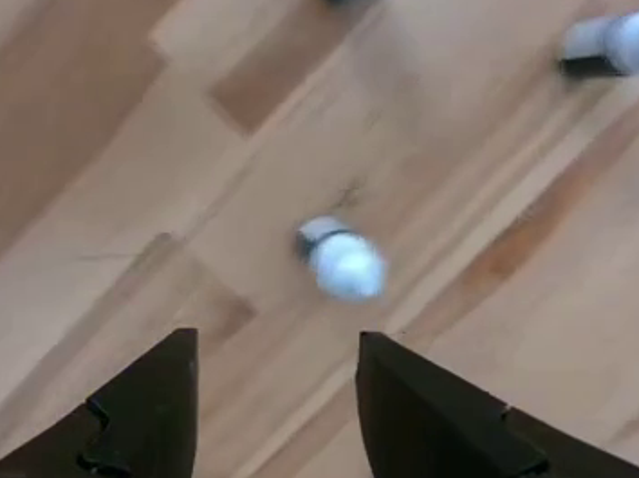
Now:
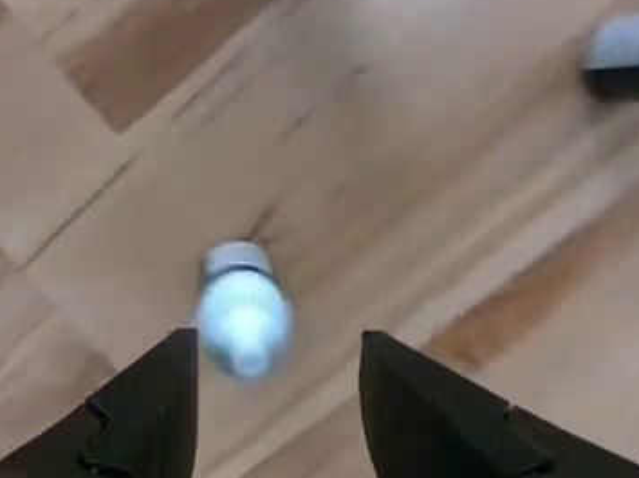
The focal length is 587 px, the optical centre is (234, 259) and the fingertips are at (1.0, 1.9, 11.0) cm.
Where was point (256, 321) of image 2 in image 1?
[359, 262]
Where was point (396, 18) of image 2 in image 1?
[432, 37]
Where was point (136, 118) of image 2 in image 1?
[257, 127]
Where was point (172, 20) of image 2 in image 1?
[280, 55]
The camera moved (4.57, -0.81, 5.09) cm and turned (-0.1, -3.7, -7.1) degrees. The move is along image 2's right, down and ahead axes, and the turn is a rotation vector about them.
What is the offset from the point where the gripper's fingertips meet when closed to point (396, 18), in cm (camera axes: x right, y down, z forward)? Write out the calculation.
Match in image 1: (432, 37)
Lens distortion: small
Corrected for the turn = (432, 37) rotated by (0.1, 3.7, 7.1) degrees = (502, 59)
Disparity in x = 502 - 396 = 106 px
Pixels from centre = 502 - 234 = 268 px
Depth = (focal length * move right - pixels from centre * move ahead) / disparity = (587 * 4.57 - 268 * 5.09) / 106 = (2682.59 - 1364.12) / 106 = 1318.47 / 106 = 12.4 cm
Right of the camera = (x - centre x) * depth / focal length = (396 - 234) * 12.4 / 587 = 3.4 cm
Down from the camera = (y - centre y) * depth / focal length = (18 - 259) * 12.4 / 587 = -5.1 cm
From the fingertips = (right, down, depth) - fingertips = (3.4, -5.1, 12.4) - (1.0, 1.9, 11.0) = (2.4, -7.0, 1.4) cm
Between the fingers? no
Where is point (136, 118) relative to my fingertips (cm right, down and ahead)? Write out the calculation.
Match in image 1: (257, 127)
Lens distortion: small
Corrected for the turn = (257, 127) rotated by (0.1, 3.7, 7.1) degrees = (311, 131)
Disparity in x = 311 - 136 = 175 px
Pixels from centre = 311 - 234 = 77 px
Depth = (focal length * move right - pixels from centre * move ahead) / disparity = (587 * 4.57 - 77 * 5.09) / 175 = (2682.59 - 391.93) / 175 = 2290.66 / 175 = 13.1 cm
Right of the camera = (x - centre x) * depth / focal length = (136 - 234) * 13.1 / 587 = -2.2 cm
Down from the camera = (y - centre y) * depth / focal length = (118 - 259) * 13.1 / 587 = -3.1 cm
From the fingertips = (right, down, depth) - fingertips = (-2.2, -3.1, 13.1) - (1.0, 1.9, 11.0) = (-3.2, -5.0, 2.1) cm
Between the fingers? no
